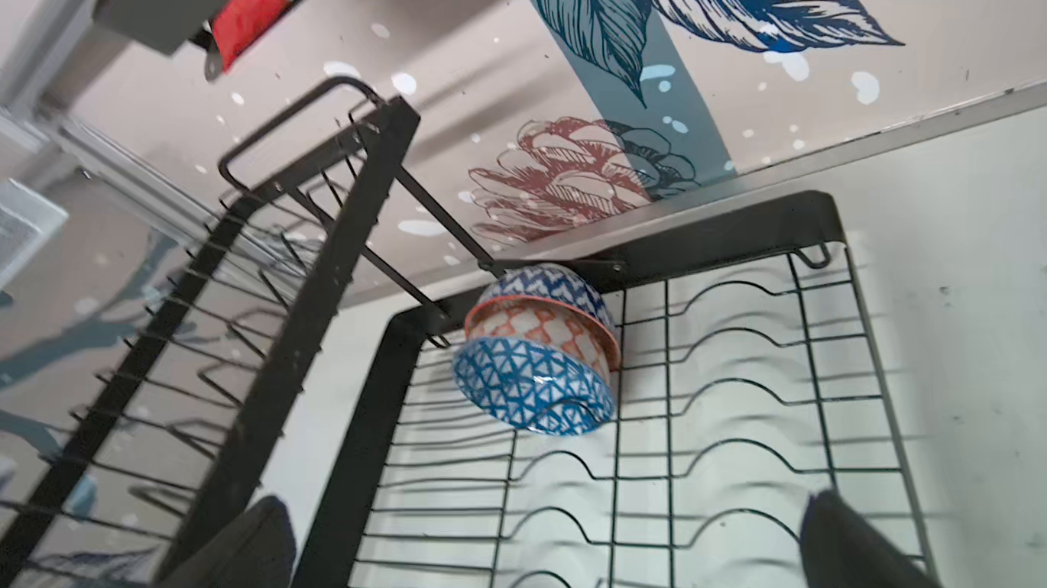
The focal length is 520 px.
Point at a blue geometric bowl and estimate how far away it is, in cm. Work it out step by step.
Position in the image: (522, 379)
Endpoints: (454, 363), (613, 412)
Size in pixels = √((613 − 454)² + (412 − 363)²) = 166 px
True size ≈ 11.6 cm
Distance from the camera = focal length × true size ÷ size in pixels = 520 × 11.6 ÷ 166 = 36.3 cm
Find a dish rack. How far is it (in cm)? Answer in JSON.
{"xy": [507, 558], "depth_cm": 35.8}
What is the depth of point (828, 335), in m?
0.312
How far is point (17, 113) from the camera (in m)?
0.543
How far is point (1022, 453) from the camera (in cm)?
24.8
